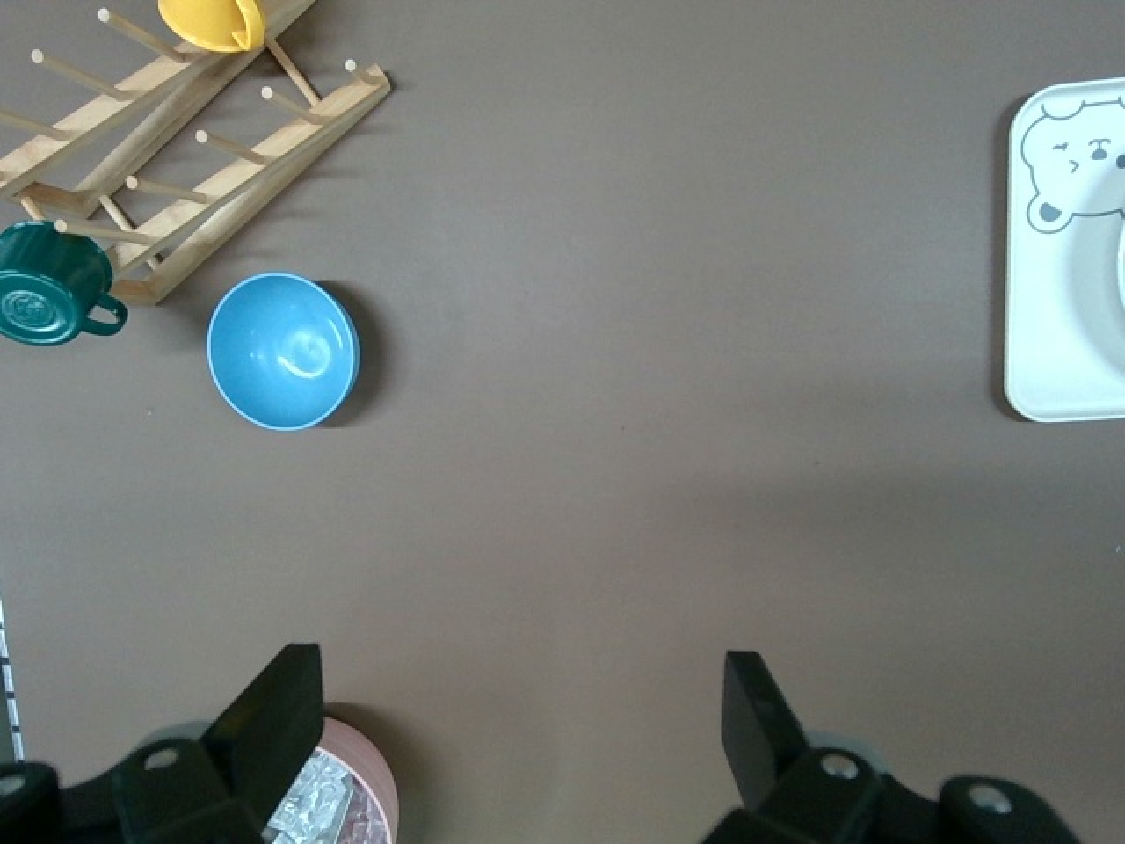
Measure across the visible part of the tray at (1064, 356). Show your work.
Real span ~ 26.9 cm
Edge pixels: (1065, 85), (1065, 421)
Span in pixels = 421 - 85 = 336 px
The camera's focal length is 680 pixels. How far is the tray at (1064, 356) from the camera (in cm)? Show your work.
Distance from the camera = focal length * real span / span in pixels = 680 * 26.9 / 336 = 54.4 cm
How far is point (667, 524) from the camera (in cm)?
62.1
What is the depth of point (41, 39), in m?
0.621
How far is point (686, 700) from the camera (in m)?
0.642
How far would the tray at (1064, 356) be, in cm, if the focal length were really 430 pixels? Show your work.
Distance from the camera = focal length * real span / span in pixels = 430 * 26.9 / 336 = 34.4 cm
